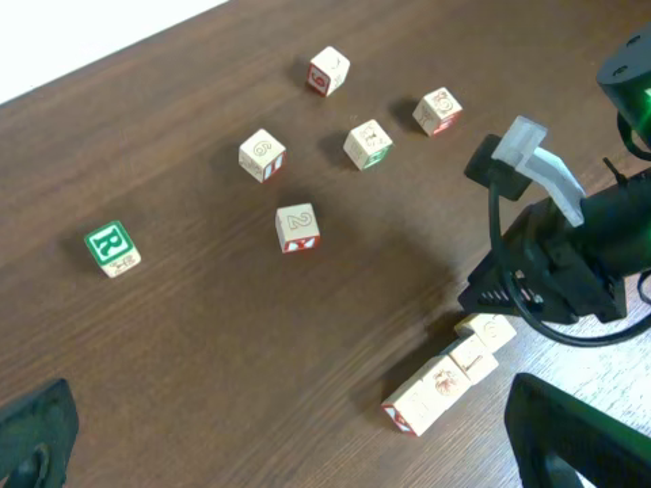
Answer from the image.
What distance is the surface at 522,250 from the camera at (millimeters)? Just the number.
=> 296
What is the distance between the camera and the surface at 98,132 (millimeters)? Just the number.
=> 404
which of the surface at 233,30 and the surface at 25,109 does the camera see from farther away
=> surface at 233,30
